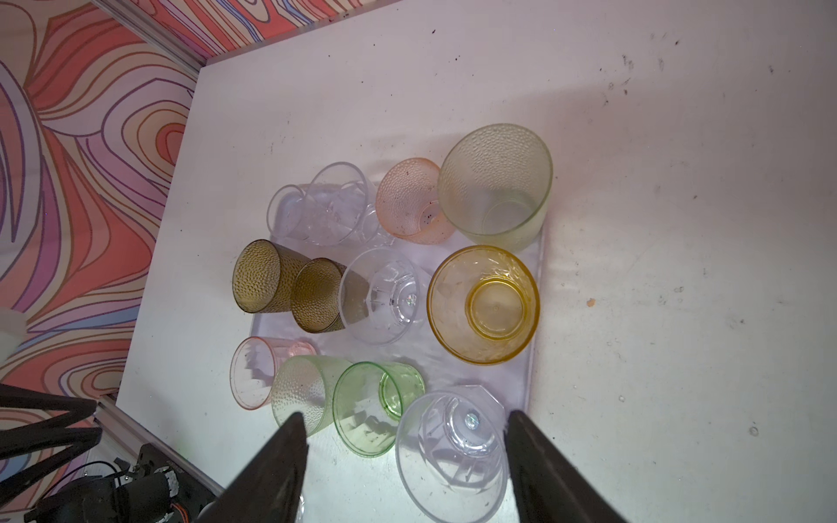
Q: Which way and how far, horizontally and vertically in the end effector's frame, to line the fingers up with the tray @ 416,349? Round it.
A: right by 2 cm and down by 14 cm
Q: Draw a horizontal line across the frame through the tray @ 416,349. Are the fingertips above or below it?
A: below
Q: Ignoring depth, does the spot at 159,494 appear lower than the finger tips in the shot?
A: yes
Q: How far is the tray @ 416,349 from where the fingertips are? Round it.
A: 24 cm
